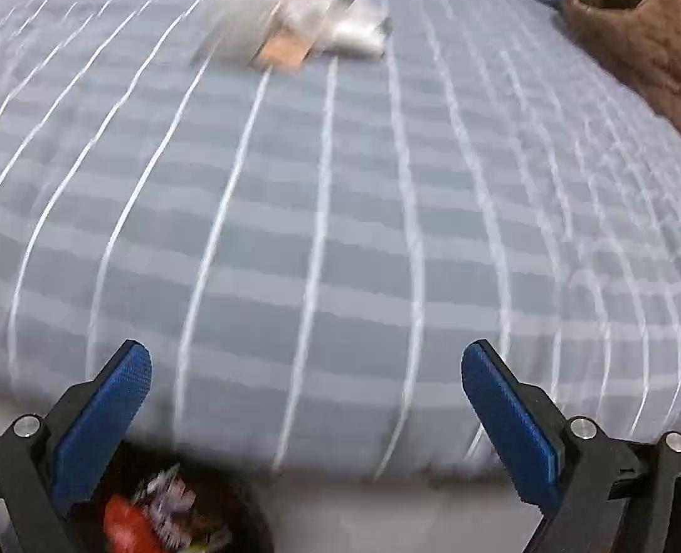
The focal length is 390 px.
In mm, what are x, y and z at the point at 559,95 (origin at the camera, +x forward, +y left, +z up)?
(349, -251, 194)

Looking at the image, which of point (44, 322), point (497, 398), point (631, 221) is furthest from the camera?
point (631, 221)

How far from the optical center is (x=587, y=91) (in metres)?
0.389

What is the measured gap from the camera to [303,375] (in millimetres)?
158

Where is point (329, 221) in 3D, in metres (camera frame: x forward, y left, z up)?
(0.185, 0.005, 0.026)

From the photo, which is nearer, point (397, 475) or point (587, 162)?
point (397, 475)

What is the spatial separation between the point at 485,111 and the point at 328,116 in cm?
13.8

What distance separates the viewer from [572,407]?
18.4 cm

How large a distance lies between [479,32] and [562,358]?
16.25 inches

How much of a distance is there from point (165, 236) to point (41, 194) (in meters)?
0.084

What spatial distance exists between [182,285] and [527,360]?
0.169m

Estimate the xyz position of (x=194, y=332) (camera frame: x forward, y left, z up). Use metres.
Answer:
(0.153, 0.061, -0.024)

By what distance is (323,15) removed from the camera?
254mm

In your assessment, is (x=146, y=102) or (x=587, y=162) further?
(x=587, y=162)

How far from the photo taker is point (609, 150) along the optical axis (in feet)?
1.054

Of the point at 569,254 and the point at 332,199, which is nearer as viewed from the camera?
the point at 332,199

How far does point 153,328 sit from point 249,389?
0.049m

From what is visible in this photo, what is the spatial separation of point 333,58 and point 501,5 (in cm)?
50.4

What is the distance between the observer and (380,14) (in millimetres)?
272

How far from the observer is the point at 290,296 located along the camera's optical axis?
0.163m

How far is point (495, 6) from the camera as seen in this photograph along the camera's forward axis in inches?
20.26

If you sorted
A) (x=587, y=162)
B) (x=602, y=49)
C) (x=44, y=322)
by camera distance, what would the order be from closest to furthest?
(x=44, y=322) < (x=587, y=162) < (x=602, y=49)

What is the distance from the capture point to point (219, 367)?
153 mm
